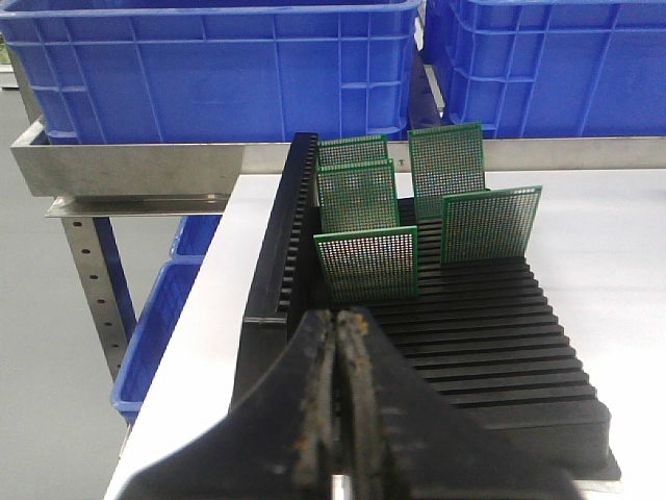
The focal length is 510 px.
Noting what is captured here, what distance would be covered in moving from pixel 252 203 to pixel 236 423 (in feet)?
1.533

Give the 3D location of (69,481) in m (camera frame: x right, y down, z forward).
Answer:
(-0.547, 0.527, 1.063)

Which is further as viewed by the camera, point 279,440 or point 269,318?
point 269,318

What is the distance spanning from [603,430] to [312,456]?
239 millimetres

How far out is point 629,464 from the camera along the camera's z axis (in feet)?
0.887

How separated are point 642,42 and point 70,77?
0.579 metres

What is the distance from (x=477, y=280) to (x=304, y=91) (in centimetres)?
29.3

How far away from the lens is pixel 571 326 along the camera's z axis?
361 mm

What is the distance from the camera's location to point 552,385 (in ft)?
0.898

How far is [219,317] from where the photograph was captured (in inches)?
15.06

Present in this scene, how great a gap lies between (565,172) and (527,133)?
6.0cm

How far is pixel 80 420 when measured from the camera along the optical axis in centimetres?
119.7

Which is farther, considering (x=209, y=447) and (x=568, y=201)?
(x=568, y=201)

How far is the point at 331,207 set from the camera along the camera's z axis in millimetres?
392

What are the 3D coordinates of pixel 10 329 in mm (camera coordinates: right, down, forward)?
(-921, 293, 1468)

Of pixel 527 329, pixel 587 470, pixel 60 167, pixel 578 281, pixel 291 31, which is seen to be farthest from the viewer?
pixel 60 167

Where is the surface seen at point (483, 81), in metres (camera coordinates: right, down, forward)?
(0.157, -0.152, 0.538)

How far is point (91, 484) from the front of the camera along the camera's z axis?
1.057 metres

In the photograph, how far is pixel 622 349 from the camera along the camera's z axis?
0.341 meters

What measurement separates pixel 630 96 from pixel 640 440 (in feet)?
1.290

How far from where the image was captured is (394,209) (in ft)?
1.274

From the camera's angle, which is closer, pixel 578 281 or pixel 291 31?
pixel 578 281

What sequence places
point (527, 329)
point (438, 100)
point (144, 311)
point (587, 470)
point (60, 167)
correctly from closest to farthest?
point (587, 470) → point (527, 329) → point (60, 167) → point (438, 100) → point (144, 311)
